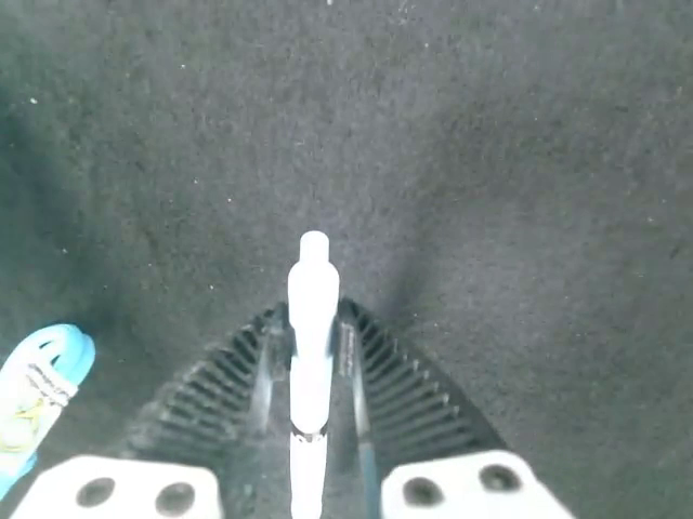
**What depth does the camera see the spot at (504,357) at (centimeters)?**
Depth: 18.1 centimeters.

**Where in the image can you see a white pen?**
(312,276)

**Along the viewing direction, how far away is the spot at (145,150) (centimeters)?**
Looks like 15.9 centimeters.

